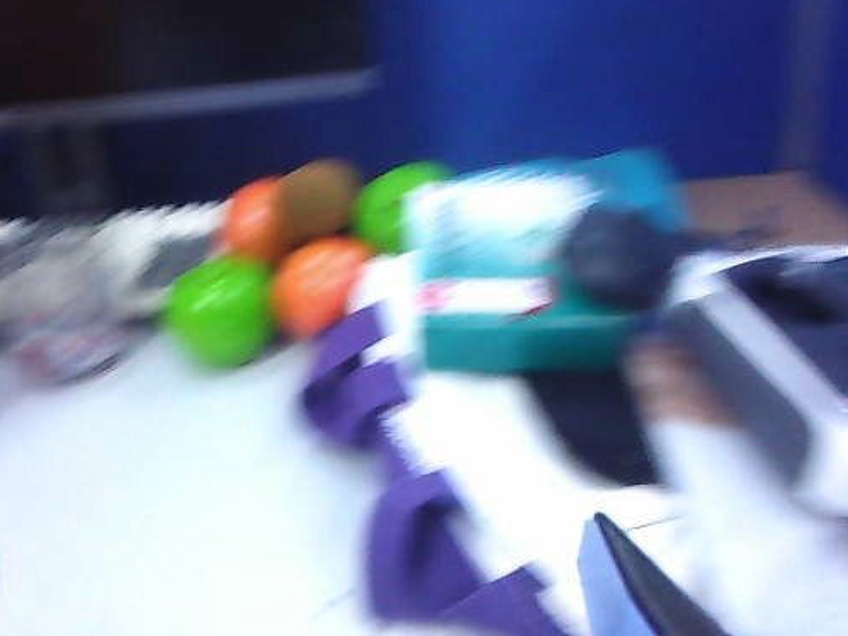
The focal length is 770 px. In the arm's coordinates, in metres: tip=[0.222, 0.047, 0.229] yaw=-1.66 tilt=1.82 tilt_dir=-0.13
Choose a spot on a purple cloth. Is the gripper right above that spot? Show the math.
Purple cloth: at (401, 534)
Going straight down, the gripper lands: below the picture
Gap right in the picture ≈ 0.002 m
Gap up in the picture ≈ 0.191 m
Picture right, in the arm's axes = (cos(yaw), sin(yaw)) = (cos(-1.66), sin(-1.66)) = (-0.089, -0.996)
Picture up, in the arm's axes = (-sin(yaw), cos(yaw)) = (0.996, -0.089)
Move = gap right × picture right + gap up × picture up = 0.002 × (-0.089, -0.996) + 0.191 × (0.996, -0.089) = (0.190, -0.019) m
New position = tip + move = (0.222, 0.047) + (0.190, -0.019) = (0.412, 0.028) m
Length of the move = √(0.190² + (-0.019)²) = 0.191 m
Lined up (within 0.02 m)? 0.191 ≥ 0.02, so no
